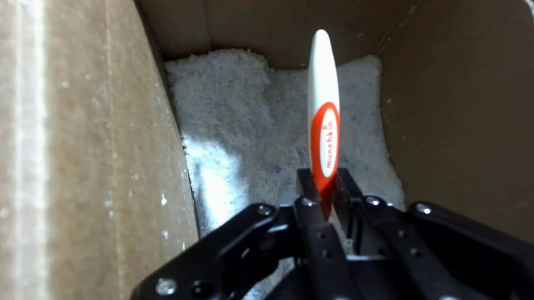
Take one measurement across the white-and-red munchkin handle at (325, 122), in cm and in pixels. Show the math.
Real span ≈ 1.5 cm
Edges: (308, 123), (339, 122)
Span in the image = √((339 - 308)² + (123 - 122)²) = 31 px
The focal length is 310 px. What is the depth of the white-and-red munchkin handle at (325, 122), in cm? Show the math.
Depth = focal length × real span / span in the image = 310 × 1.5 / 31 = 15.0 cm
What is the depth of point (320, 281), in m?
0.076
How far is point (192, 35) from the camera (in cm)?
16.6
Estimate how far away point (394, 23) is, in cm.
18.9
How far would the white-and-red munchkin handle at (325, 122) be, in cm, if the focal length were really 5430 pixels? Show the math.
Depth = focal length × real span / span in the image = 5430 × 1.5 / 31 = 262.7 cm
